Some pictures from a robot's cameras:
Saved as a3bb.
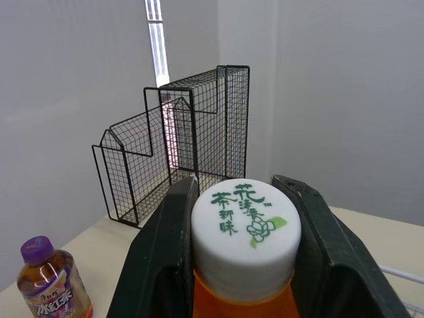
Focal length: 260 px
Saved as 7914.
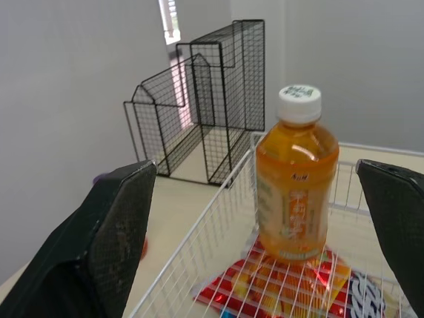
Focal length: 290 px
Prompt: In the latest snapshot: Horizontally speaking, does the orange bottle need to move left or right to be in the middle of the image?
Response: left

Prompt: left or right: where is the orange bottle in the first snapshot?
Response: left

